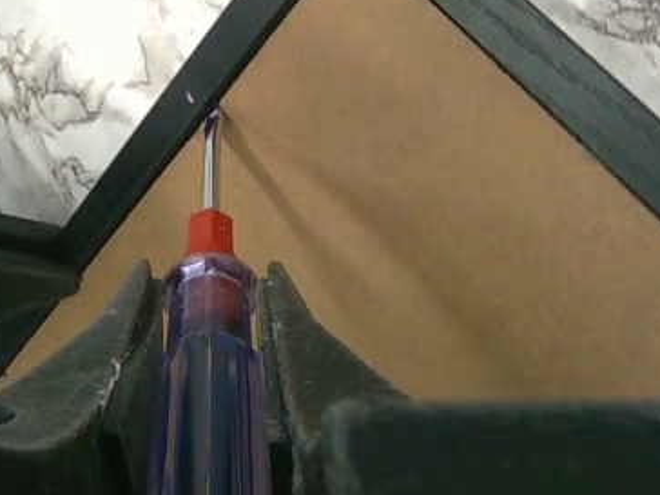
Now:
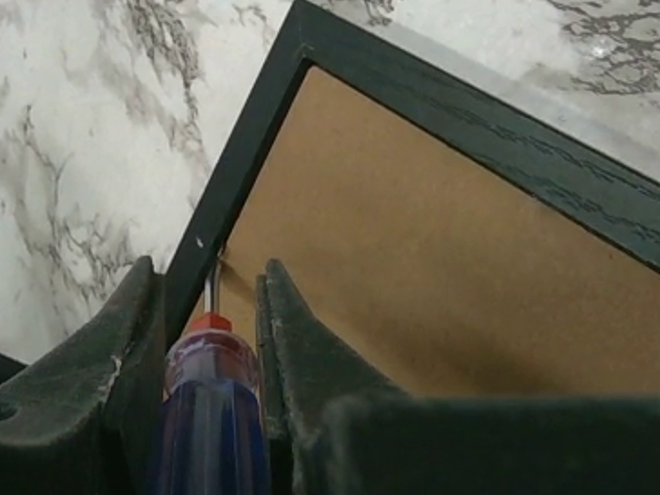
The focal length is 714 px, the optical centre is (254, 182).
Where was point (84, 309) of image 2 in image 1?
[3, 131]
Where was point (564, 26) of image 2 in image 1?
out of view
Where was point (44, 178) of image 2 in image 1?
out of view
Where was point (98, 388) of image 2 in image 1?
on the gripper
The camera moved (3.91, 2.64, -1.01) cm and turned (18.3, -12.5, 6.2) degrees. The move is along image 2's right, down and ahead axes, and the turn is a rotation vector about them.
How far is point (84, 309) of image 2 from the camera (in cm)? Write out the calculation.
In image 1: (3, 131)
Lens distortion: small
Corrected for the turn = (3, 131) rotated by (-18.3, 12.5, -6.2) degrees = (172, 379)
Disparity in x = 172 - 84 = 88 px
Pixels from centre = 172 - 254 = -82 px
Depth = (focal length × move right - pixels from centre × move ahead) / disparity = (714 × 3.91 - (-82) × (-1.01)) / 88 = (2791.74 - 82.82) / 88 = 2708.92 / 88 = 30.8 cm
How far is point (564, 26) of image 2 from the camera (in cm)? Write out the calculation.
In image 1: out of view, so can't triangulate
Depth by eye ≈ 17.5 cm
